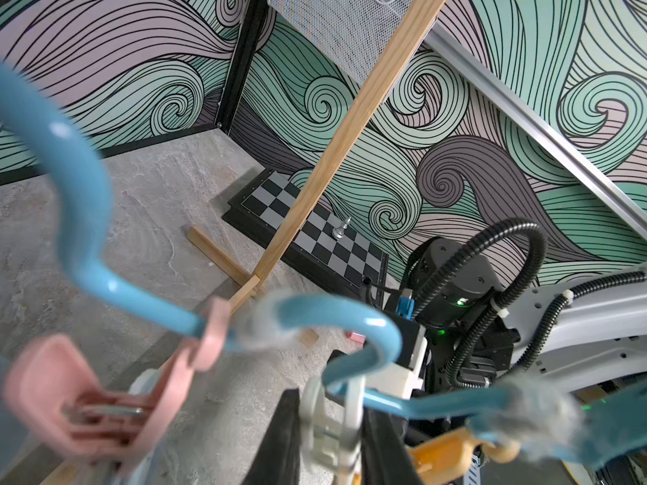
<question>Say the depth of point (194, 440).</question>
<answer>Its depth is about 12.1 inches.</answer>
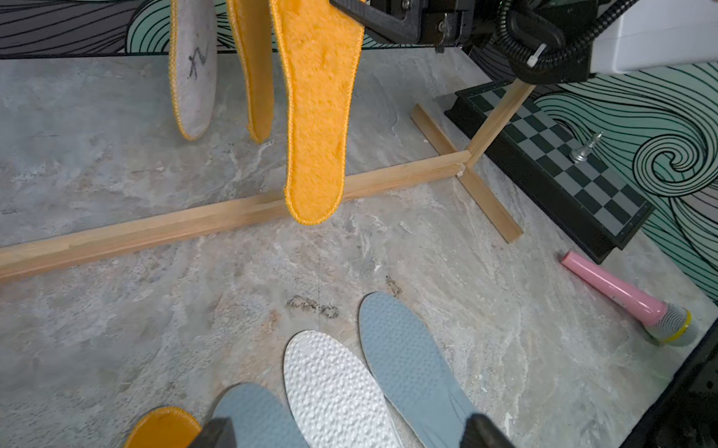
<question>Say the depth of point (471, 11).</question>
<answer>Its depth is about 10.5 inches.</answer>
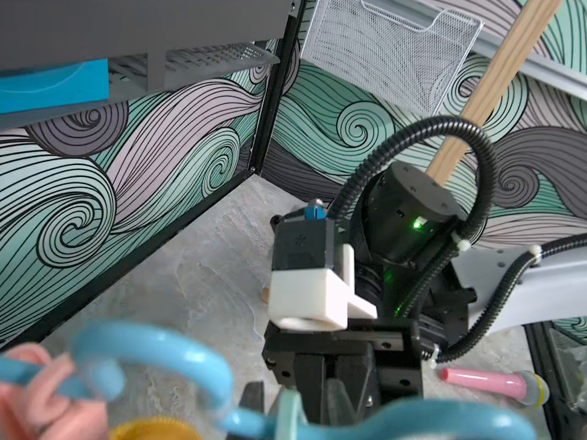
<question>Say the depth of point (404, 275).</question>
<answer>Its depth is about 10.1 inches.</answer>
